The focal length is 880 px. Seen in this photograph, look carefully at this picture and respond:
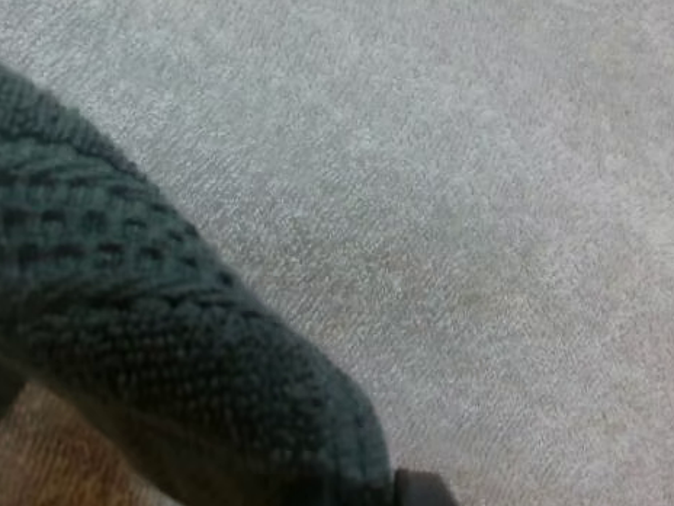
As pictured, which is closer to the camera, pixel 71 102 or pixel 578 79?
pixel 71 102

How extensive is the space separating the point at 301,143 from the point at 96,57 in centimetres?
7.3

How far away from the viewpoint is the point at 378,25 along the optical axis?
325mm

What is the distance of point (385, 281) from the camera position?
1.015 feet

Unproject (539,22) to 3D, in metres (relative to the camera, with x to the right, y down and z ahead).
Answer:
(0.080, -0.091, 0.353)

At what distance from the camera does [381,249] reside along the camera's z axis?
311 mm

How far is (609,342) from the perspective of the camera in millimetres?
341

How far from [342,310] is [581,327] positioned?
9.8 cm

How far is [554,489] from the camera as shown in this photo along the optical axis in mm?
321

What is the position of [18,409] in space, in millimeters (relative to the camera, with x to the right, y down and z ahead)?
(-92, 45, 256)

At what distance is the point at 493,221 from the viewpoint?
33.0 centimetres

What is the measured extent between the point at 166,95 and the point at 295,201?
0.181ft

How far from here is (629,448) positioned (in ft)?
1.10

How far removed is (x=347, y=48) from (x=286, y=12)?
25mm

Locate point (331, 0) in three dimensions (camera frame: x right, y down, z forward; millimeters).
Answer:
(-2, -91, 320)

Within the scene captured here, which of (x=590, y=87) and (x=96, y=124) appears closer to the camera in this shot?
(x=96, y=124)

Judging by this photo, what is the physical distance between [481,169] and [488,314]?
2.14 inches

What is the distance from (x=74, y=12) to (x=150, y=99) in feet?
0.12

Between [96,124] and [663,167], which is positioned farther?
[663,167]

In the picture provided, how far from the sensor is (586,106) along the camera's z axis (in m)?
0.35

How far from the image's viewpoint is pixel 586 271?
1.121 ft
